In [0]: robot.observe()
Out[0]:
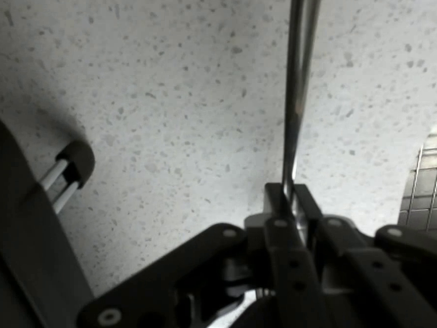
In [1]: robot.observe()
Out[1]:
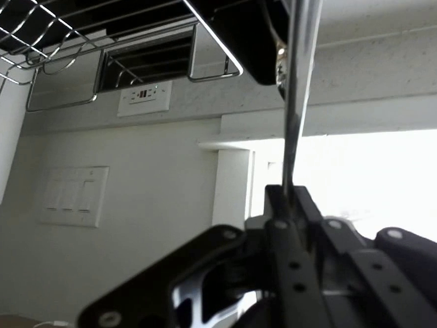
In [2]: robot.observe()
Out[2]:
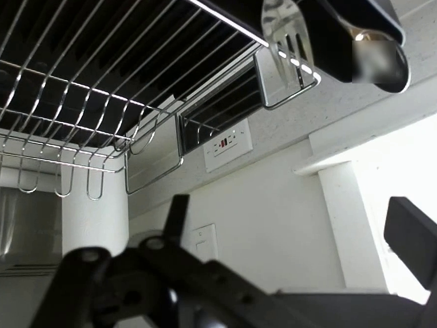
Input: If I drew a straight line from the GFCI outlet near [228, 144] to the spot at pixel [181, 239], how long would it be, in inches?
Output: About 23.7 inches
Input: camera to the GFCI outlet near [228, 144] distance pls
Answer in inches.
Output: About 28.5 inches
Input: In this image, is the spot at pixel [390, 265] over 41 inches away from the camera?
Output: No
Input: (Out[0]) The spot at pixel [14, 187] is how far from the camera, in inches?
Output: About 4.5 inches
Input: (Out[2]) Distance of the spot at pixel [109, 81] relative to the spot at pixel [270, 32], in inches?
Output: About 9.9 inches
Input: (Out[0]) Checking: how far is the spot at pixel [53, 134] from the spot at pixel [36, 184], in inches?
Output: About 2.6 inches
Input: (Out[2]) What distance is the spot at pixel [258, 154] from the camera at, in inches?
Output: About 26.2 inches
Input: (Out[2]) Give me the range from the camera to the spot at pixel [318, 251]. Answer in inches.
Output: About 22.3 inches
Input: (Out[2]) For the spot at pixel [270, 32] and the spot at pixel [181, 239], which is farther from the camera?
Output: The spot at pixel [270, 32]
